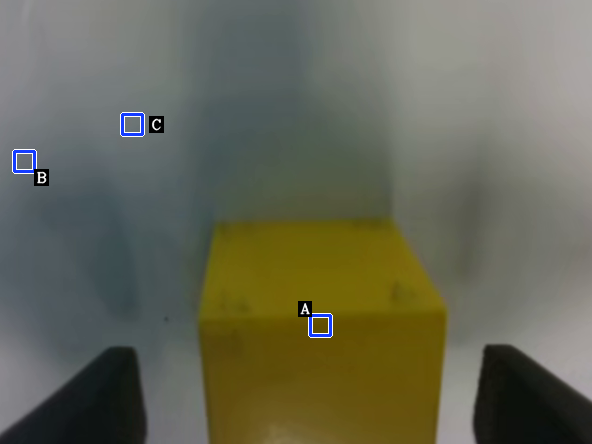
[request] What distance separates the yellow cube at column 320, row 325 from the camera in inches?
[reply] About 3.9 inches
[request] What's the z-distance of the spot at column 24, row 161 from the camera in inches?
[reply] About 4.9 inches
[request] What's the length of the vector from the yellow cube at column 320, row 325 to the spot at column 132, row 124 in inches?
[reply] About 2.4 inches
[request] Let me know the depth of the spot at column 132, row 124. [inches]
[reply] About 4.8 inches
